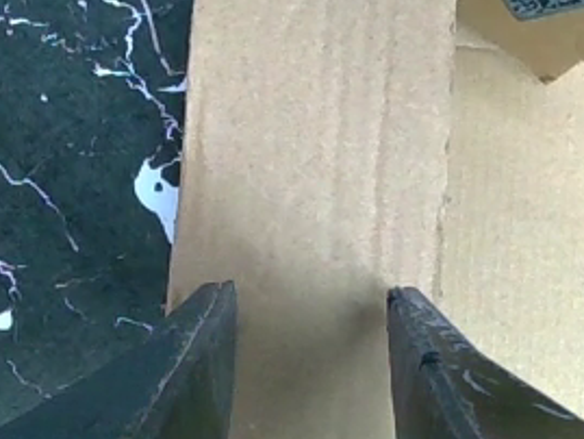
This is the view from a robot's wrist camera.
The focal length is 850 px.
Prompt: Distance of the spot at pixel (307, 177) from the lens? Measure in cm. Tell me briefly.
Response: From where the picture was taken, the spot at pixel (307, 177) is about 15.7 centimeters away.

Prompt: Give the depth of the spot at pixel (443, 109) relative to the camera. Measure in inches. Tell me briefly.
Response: The distance between the lens and the spot at pixel (443, 109) is 6.2 inches.

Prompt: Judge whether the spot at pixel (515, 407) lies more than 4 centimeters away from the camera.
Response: yes

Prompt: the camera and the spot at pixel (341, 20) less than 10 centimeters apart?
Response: no

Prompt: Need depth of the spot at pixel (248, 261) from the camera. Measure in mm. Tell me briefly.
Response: In camera coordinates, the spot at pixel (248, 261) has a depth of 156 millimeters.

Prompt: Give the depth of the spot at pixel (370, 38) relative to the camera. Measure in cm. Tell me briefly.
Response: The depth of the spot at pixel (370, 38) is 15.9 centimeters.

